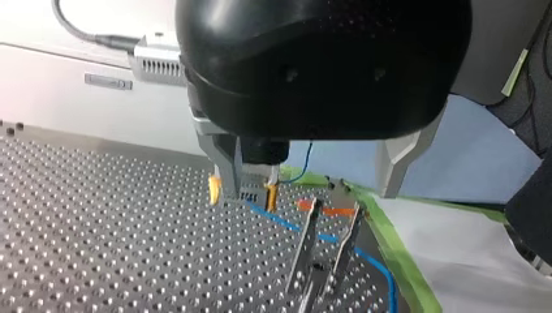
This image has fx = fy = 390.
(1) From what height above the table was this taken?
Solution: 0.250 m
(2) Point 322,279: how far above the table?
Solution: 0.119 m
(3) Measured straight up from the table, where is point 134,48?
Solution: 0.208 m
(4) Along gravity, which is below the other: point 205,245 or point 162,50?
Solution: point 205,245
